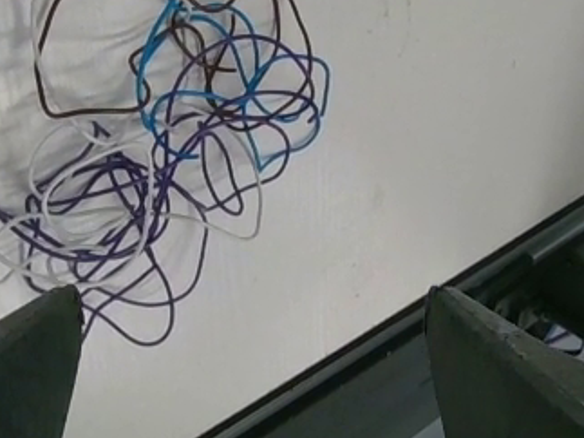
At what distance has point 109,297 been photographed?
0.331m

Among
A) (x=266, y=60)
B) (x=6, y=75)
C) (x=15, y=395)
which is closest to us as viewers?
(x=15, y=395)

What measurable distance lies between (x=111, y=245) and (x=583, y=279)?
0.467 metres

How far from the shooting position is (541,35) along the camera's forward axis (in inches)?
18.68

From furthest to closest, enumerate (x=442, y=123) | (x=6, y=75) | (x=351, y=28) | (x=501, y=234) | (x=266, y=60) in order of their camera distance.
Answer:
(x=501, y=234) → (x=442, y=123) → (x=351, y=28) → (x=266, y=60) → (x=6, y=75)

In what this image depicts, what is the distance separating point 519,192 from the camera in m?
0.559

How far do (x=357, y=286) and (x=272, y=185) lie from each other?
0.422ft

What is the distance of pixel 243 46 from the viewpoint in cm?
31.5

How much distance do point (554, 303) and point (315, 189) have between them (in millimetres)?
343

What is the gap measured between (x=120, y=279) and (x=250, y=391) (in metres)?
0.149

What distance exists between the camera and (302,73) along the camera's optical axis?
346mm

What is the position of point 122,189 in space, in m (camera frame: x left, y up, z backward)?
(0.074, 0.013, -0.305)

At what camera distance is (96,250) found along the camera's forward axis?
1.026ft

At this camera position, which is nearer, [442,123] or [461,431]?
[461,431]

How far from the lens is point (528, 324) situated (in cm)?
66.4

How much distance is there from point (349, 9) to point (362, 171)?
0.330 feet

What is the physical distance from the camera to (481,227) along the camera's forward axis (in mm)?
544

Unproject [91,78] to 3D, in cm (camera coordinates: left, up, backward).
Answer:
(7.8, 5.5, -27.3)

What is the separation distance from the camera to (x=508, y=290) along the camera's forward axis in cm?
61.6

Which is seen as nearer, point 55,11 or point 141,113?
point 55,11

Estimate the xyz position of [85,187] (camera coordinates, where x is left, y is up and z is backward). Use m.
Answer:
(0.086, 0.013, -0.294)

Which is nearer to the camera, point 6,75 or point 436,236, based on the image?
point 6,75

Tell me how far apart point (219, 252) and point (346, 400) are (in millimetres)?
213
